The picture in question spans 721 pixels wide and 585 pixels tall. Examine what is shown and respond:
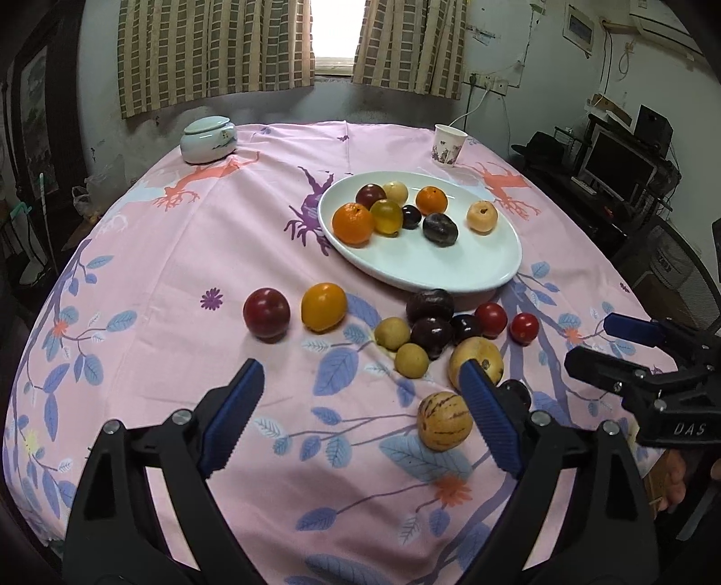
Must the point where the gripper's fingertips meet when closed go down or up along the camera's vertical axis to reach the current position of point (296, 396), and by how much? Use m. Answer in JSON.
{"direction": "down", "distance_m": 0.047}

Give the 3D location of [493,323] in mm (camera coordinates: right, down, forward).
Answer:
(121, 35, 231)

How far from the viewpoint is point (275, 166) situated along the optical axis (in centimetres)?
46.2

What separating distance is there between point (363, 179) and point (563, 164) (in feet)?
4.346

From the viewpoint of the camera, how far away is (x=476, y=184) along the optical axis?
0.477 meters

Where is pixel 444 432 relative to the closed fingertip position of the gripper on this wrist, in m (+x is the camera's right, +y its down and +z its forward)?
(0.052, 0.057, 0.019)

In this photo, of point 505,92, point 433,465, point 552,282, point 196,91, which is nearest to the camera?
point 433,465

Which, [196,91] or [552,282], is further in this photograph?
[196,91]

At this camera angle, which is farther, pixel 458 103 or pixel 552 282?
pixel 458 103

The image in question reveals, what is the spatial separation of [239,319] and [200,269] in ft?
0.296

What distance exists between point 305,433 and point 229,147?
578 millimetres

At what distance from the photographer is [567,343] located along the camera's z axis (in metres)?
0.239

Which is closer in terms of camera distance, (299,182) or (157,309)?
(157,309)

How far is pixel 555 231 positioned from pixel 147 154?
1.591m

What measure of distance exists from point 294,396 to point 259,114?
1225 millimetres

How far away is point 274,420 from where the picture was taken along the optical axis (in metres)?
0.175

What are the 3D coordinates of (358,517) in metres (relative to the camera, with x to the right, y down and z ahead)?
(-0.001, 0.146, 0.128)

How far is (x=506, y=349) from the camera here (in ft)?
0.769

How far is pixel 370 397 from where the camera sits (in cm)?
19.6

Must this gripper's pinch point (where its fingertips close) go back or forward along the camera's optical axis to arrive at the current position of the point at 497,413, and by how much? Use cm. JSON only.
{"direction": "back", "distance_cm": 5.3}

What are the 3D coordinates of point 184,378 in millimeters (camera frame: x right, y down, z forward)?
(-144, 76, 185)

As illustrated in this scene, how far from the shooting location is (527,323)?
0.229 m

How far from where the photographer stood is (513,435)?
0.065 metres

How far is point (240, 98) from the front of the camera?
3.028ft

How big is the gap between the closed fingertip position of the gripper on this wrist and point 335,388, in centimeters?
8.3

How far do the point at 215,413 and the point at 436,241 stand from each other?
1.010 feet

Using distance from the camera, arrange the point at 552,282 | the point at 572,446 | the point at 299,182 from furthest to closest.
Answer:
the point at 299,182, the point at 552,282, the point at 572,446
